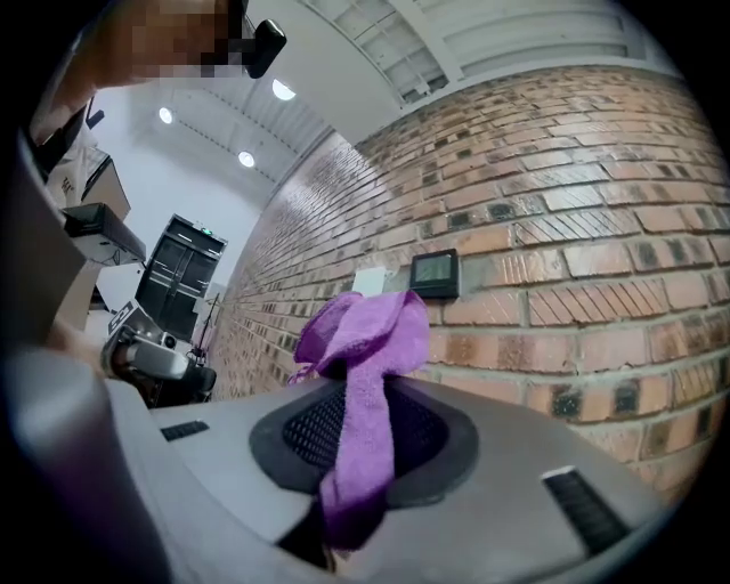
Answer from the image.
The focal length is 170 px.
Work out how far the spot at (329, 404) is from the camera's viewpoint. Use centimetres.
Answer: about 7.6 cm
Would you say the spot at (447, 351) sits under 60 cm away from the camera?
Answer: yes
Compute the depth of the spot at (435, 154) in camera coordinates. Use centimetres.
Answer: about 43.3 cm
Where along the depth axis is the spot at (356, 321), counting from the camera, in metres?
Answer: about 0.104 m
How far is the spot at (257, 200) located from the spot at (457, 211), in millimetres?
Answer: about 6558 mm
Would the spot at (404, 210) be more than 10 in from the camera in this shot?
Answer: yes
